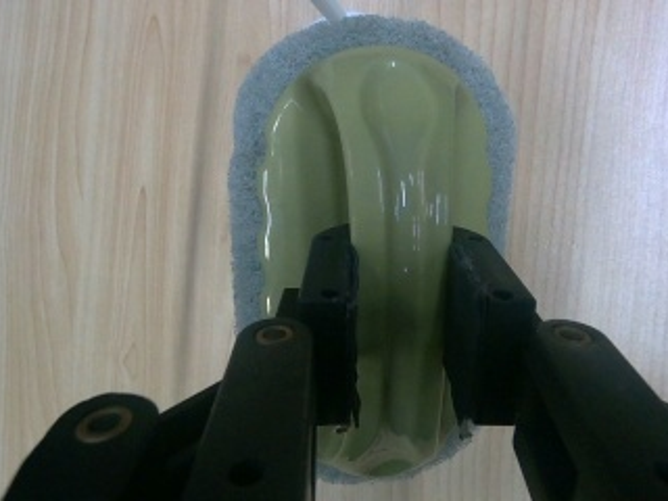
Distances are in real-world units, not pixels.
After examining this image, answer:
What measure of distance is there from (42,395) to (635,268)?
0.343 metres

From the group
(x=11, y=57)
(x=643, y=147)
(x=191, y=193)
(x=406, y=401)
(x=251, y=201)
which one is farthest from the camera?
(x=11, y=57)

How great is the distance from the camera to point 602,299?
0.184m

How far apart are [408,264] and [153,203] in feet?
0.679

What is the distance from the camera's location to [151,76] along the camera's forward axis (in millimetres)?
260

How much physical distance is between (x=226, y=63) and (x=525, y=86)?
0.497 ft

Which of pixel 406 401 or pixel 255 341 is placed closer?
pixel 255 341

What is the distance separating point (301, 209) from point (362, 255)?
2.5 centimetres

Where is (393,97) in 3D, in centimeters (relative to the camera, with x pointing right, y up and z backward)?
(1.3, 3.3, -9.6)

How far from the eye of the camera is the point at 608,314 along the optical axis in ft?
0.602

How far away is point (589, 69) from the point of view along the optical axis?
0.184 metres

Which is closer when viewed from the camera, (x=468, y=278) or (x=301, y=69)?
(x=468, y=278)

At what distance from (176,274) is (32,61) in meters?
0.170

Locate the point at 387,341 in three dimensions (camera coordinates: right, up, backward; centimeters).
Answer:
(1.1, -1.9, -9.6)

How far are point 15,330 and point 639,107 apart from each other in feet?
1.220

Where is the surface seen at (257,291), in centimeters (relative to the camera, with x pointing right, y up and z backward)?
(-2.2, -1.2, -13.4)

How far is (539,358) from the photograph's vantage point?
0.069 metres

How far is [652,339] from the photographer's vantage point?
0.584 feet

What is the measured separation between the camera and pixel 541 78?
0.625 feet

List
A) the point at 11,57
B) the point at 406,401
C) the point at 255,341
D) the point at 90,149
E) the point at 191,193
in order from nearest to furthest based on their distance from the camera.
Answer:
the point at 255,341 < the point at 406,401 < the point at 191,193 < the point at 90,149 < the point at 11,57

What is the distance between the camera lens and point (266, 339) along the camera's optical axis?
7.5 centimetres

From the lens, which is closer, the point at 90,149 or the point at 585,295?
the point at 585,295

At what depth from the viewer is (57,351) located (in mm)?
291
